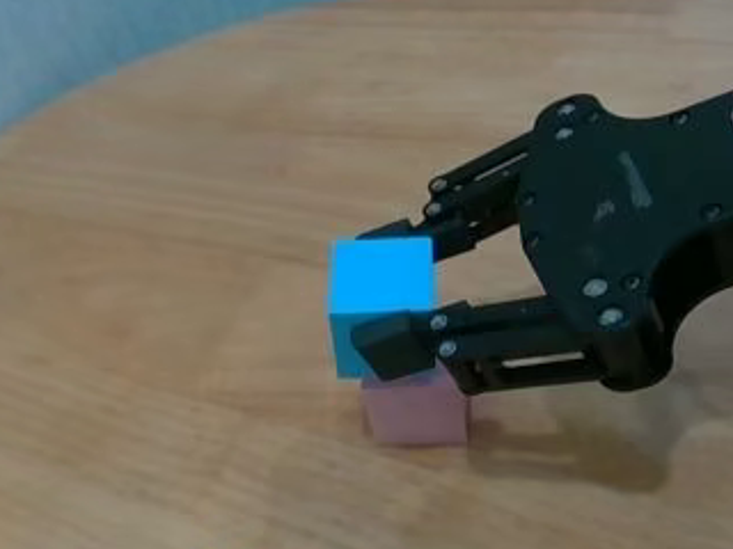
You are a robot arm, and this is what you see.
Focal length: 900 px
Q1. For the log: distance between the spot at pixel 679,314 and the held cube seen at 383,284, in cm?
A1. 7.7 cm

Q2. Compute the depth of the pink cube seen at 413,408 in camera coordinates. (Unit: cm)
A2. 28.4 cm

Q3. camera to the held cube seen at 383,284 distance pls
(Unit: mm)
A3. 259 mm

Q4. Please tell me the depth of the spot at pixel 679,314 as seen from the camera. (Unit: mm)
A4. 231 mm

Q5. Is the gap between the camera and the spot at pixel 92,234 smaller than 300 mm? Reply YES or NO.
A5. NO

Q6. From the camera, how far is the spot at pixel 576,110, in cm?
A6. 26.6 cm

